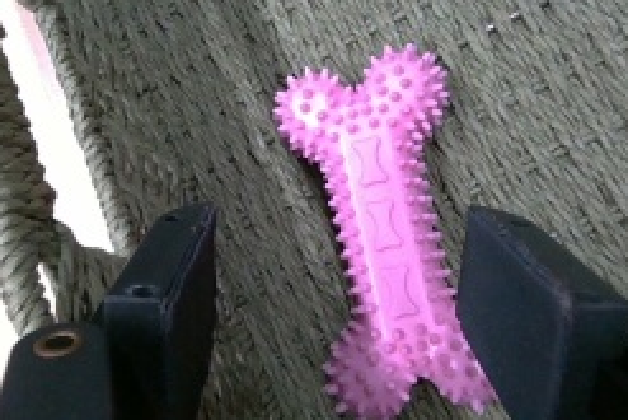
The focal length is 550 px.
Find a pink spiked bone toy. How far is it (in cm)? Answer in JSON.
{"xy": [357, 128], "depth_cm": 17.6}
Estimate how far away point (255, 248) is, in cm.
20.5
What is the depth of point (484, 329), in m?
0.094
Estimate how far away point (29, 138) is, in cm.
11.3
